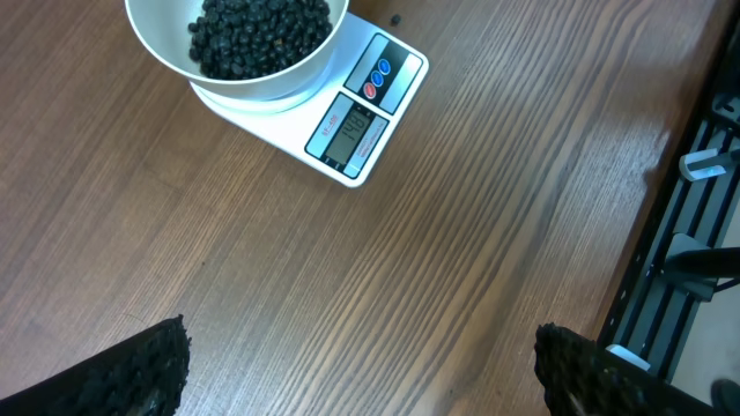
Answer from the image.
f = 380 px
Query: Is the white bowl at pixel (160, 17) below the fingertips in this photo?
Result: no
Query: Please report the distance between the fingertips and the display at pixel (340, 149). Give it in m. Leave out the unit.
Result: 0.267
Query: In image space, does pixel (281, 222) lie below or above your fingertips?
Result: above
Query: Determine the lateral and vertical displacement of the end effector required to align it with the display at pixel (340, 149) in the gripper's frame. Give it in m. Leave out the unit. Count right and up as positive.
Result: (-0.029, -0.031)
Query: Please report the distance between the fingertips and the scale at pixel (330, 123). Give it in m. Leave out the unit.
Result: 0.277
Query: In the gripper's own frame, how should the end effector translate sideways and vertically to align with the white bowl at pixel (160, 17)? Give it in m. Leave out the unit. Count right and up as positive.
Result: (-0.169, 0.079)
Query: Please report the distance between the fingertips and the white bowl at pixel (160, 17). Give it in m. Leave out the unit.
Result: 0.321
